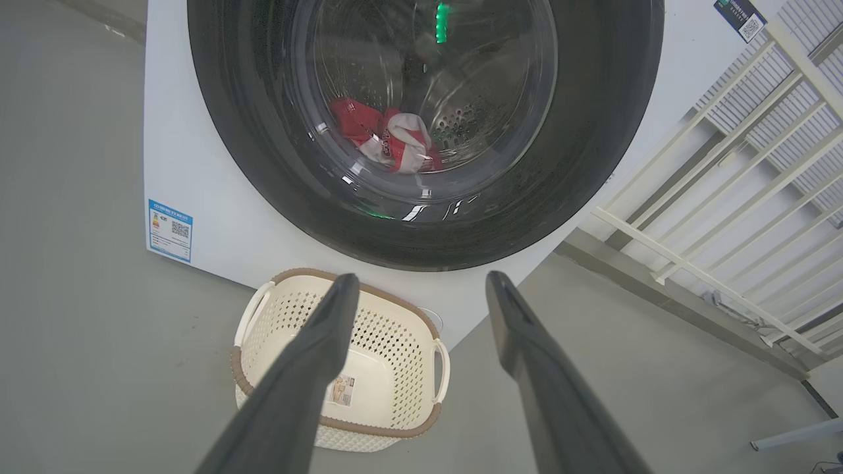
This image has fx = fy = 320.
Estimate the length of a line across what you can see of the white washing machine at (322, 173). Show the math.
True size ≈ 66.8 cm
Endpoints: (144, 173), (629, 173)
Size in pixels = 629 - 144 = 485 px
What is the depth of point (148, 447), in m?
0.380
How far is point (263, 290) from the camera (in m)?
0.429
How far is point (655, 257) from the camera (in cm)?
169.5
